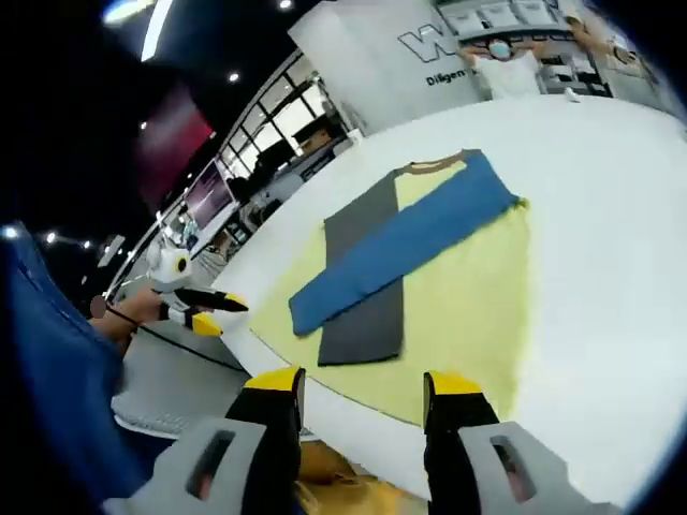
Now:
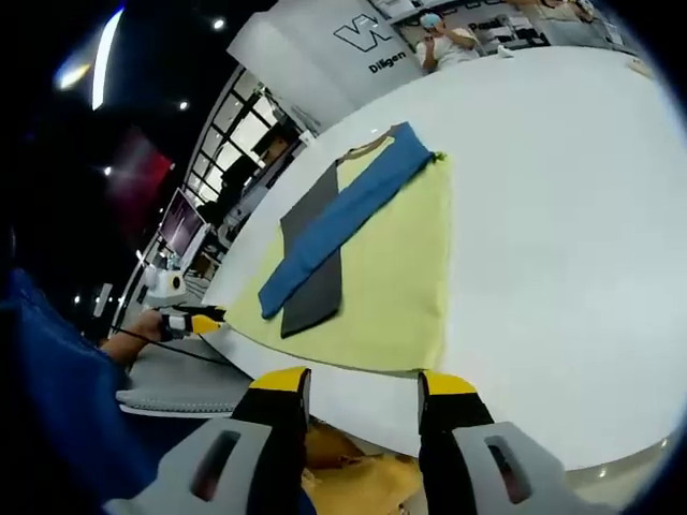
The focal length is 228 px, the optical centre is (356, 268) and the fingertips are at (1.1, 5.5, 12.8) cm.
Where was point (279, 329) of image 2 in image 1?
[316, 354]
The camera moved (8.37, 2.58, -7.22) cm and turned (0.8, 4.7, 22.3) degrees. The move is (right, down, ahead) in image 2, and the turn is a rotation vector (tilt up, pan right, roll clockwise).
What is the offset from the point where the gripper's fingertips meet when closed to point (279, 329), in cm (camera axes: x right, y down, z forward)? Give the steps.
Match in image 1: (316, 354)
Lens distortion: too large to triangulate
Depth by eye ~ 25.3 cm
Right of the camera ~ -9.1 cm
Down from the camera ~ 7.4 cm
From the fingertips = (right, down, depth) - fingertips = (-9.1, 7.4, 25.3) - (1.1, 5.5, 12.8) = (-10.2, 1.9, 12.5) cm
Is that point where the fingertips would close? no
